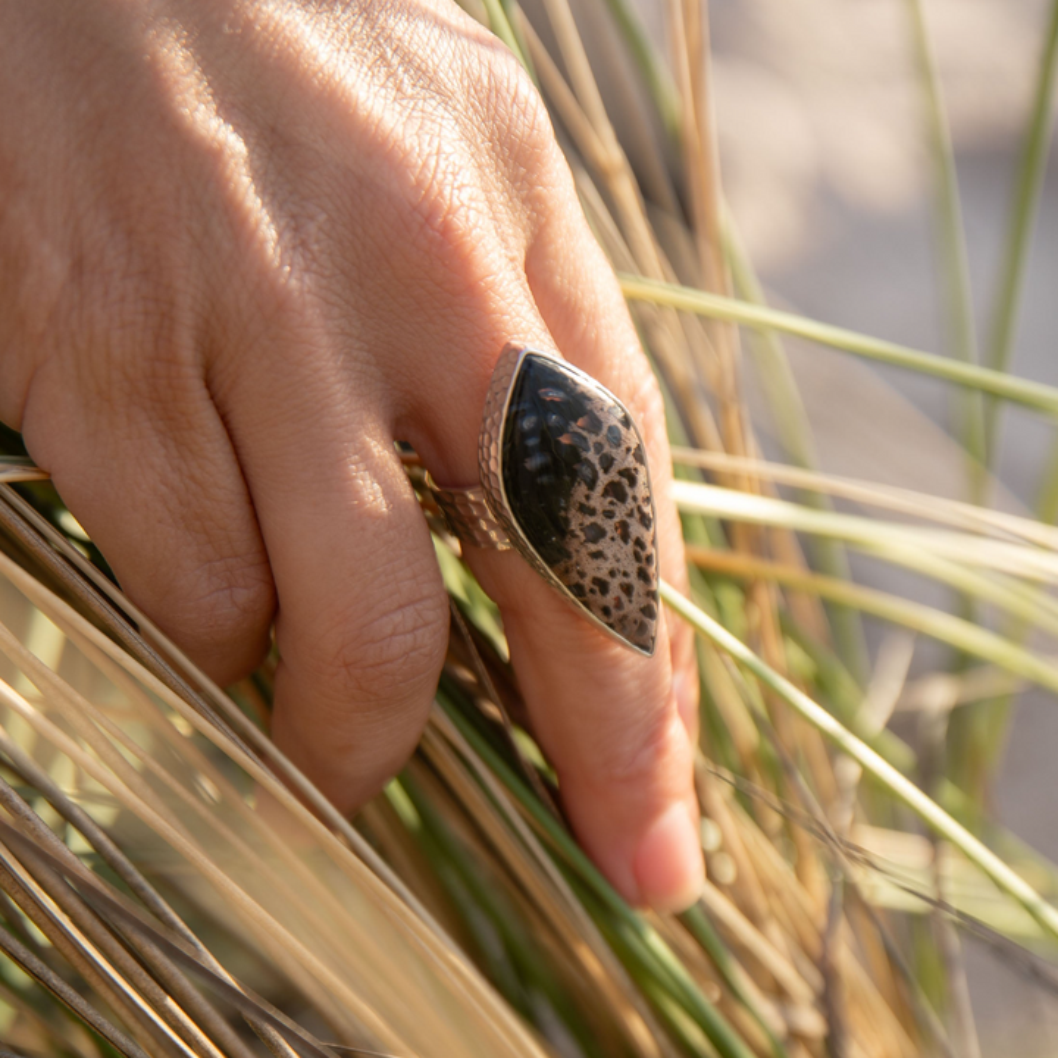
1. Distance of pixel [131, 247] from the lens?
Roughly 5.8 inches.
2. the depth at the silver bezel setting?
Roughly 5.9 inches.
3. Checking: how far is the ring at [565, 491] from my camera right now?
Roughly 5.9 inches.
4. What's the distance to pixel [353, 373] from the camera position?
Roughly 6.0 inches.
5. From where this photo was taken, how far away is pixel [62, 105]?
Roughly 5.7 inches.
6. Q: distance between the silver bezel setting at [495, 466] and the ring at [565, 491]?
Roughly 0.3 inches.
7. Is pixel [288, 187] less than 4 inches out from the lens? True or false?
False.
